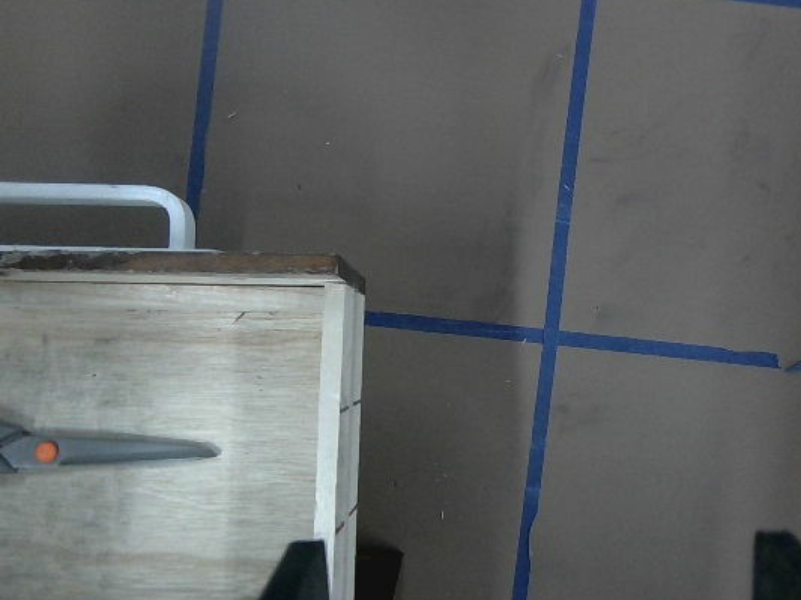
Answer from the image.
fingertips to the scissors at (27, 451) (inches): 12
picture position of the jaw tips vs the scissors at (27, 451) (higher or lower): lower
